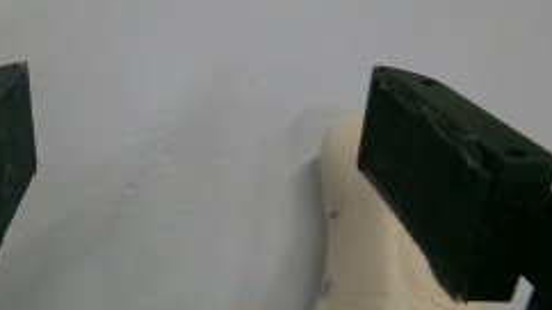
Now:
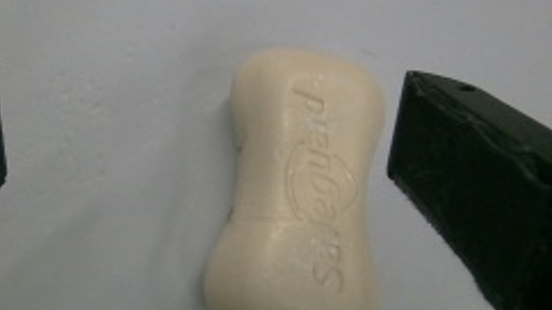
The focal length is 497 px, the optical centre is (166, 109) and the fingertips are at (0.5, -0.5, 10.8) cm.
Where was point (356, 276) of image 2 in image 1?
out of view
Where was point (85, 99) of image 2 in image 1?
[155, 144]
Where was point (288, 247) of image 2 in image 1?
out of view
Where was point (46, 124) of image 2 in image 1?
[111, 165]
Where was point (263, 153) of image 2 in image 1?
[370, 217]
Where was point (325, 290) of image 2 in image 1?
out of view
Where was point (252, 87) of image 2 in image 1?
[347, 149]
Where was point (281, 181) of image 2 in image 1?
[395, 251]
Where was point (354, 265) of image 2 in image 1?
out of view
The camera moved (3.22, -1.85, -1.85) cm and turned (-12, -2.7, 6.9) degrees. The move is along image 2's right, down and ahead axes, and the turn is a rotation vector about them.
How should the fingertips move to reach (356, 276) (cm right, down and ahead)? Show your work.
Match in image 1: out of view, so can't triangulate
Estimated depth ≈ 13.7 cm
Right of the camera = (x - centre x) * depth / focal length = (356 - 166) * 13.7 / 497 = 5.2 cm
Down from the camera = (y - centre y) * depth / focal length = (276 - 109) * 13.7 / 497 = 4.6 cm
From the fingertips = (right, down, depth) - fingertips = (5.2, 4.6, 13.7) - (0.5, -0.5, 10.8) = (4.7, 5.1, 2.9) cm
Is that point where the fingertips would close? no
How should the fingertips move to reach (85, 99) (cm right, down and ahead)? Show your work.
Match in image 1: (155, 144)
Lens distortion: small
Without the rotation = (155, 144) rotated by (12, 2.7, -6.9) degrees = (176, 39)
Disparity in x = 176 - 85 = 91 px
Pixels from centre = 176 - 166 = 10 px
Depth = (focal length * move right - pixels from centre * move ahead) / disparity = (497 * 3.22 - 10 * (-1.85)) / 91 = (1600.34 - (-18.5)) / 91 = 1618.84 / 91 = 17.8 cm
Right of the camera = (x - centre x) * depth / focal length = (85 - 166) * 17.8 / 497 = -2.9 cm
Down from the camera = (y - centre y) * depth / focal length = (99 - 109) * 17.8 / 497 = -0.4 cm
From the fingertips = (right, down, depth) - fingertips = (-2.9, -0.4, 17.8) - (0.5, -0.5, 10.8) = (-3.4, 0.1, 7.0) cm
Is that point where the fingertips would close? no
